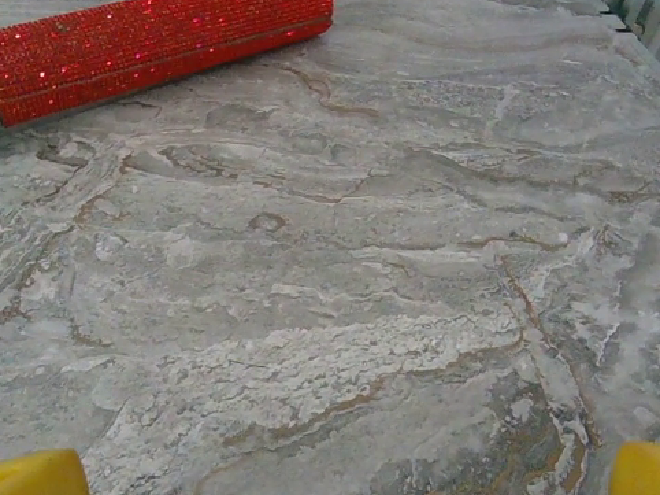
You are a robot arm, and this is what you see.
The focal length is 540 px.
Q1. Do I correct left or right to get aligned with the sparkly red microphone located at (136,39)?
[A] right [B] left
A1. [B] left

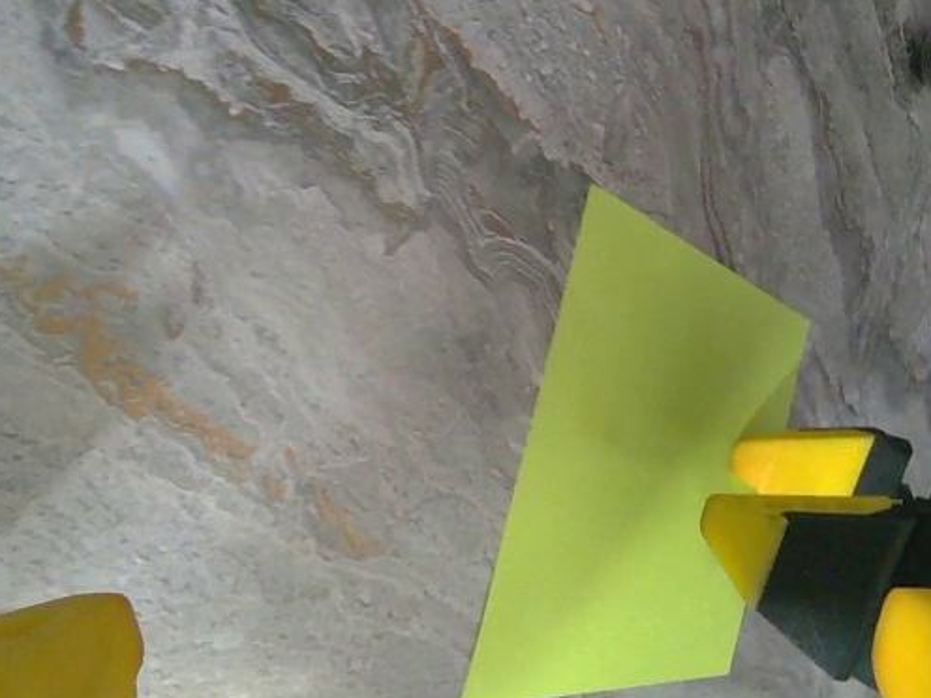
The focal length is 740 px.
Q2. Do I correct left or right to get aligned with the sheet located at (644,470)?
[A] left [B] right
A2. [B] right

